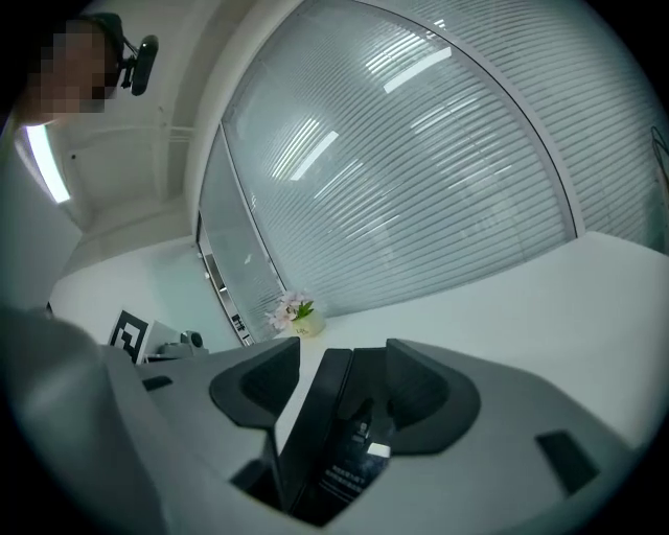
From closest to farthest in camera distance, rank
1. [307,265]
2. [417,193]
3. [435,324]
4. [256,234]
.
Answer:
[435,324] < [417,193] < [307,265] < [256,234]

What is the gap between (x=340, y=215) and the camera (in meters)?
0.527

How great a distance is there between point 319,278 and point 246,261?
61.5 cm

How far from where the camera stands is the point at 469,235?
13.09 inches

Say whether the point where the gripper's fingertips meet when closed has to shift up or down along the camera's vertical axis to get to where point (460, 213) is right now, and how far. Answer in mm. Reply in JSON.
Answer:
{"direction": "up", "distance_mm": 182}

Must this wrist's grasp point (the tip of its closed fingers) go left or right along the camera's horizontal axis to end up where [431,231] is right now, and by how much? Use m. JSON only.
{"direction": "right", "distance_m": 0.259}

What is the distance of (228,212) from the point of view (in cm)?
95.2

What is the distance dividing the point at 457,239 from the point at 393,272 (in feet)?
0.680

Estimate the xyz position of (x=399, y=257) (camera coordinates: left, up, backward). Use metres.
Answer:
(-0.187, 0.021, -0.458)

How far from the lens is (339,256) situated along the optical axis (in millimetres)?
580

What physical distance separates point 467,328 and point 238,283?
4.541 ft

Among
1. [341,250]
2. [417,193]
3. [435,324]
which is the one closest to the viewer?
[435,324]

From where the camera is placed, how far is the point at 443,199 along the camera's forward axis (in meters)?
0.344

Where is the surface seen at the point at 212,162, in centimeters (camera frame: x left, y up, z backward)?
(102.4, 83.6, -95.8)

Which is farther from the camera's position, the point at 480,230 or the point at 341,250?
the point at 341,250

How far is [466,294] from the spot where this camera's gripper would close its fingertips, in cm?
38.8

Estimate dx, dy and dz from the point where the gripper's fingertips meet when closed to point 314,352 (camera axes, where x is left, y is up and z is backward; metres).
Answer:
(0.062, -0.204, -0.316)

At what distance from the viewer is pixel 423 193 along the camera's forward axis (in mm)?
368

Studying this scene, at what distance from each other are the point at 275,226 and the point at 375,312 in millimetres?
589

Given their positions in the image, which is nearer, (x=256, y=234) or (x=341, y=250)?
(x=341, y=250)

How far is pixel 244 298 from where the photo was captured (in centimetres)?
116.8

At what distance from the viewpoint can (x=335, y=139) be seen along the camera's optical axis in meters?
0.445

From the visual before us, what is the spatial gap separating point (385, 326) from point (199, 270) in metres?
2.445

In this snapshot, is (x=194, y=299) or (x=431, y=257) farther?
(x=194, y=299)

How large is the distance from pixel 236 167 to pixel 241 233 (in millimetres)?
415

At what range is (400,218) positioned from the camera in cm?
42.3

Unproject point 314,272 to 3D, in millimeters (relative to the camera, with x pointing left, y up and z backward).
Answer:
(102, -33, -671)
